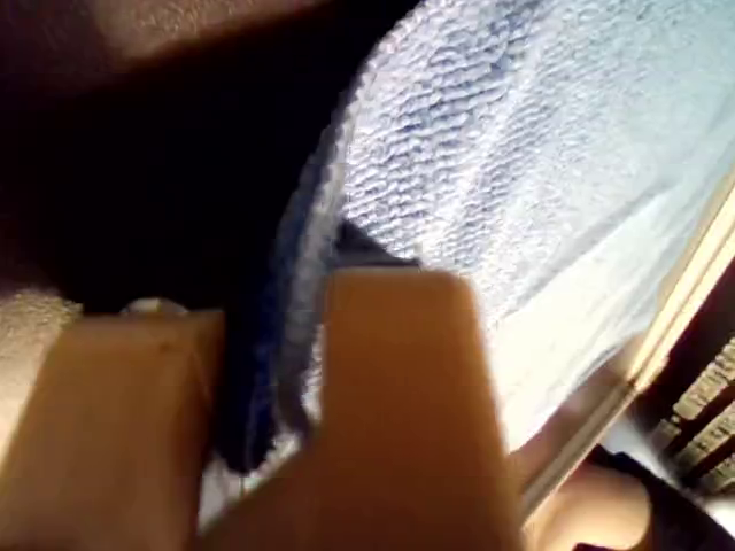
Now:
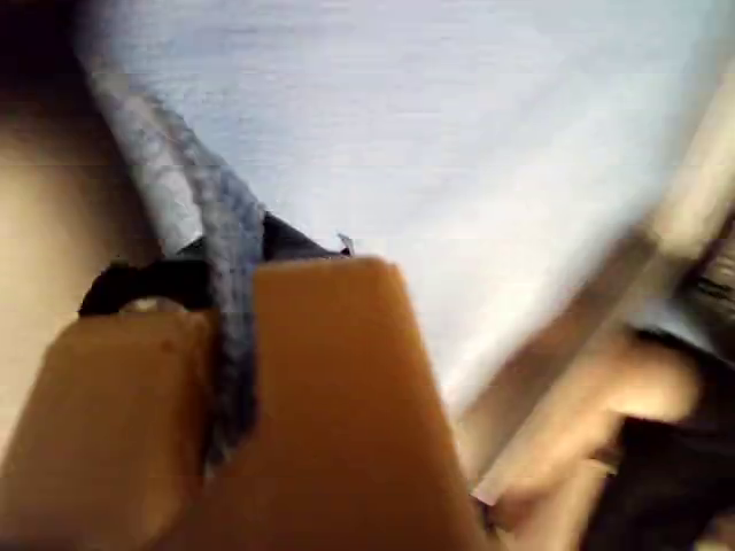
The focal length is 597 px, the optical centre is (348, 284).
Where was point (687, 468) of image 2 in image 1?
out of view
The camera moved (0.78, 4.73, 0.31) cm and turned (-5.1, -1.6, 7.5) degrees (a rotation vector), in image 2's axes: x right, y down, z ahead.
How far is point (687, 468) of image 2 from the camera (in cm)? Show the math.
Same point in image 1: out of view, so can't triangulate
Depth: about 87.1 cm
